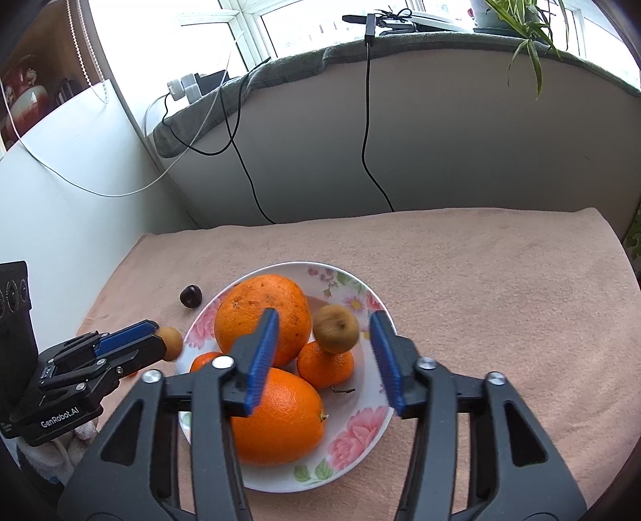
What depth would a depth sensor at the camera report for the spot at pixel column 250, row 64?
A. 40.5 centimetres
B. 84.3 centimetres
B

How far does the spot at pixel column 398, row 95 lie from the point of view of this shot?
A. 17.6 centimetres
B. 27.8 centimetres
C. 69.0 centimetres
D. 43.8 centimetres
B

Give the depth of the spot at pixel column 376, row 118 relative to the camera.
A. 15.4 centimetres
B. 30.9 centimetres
B

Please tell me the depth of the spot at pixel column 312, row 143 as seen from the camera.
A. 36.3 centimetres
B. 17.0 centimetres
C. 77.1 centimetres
A

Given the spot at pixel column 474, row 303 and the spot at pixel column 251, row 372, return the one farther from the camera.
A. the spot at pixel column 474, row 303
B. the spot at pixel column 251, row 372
A

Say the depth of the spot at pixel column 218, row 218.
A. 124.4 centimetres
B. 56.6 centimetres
B

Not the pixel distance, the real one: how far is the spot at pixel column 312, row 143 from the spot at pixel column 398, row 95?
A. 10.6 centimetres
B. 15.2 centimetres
B

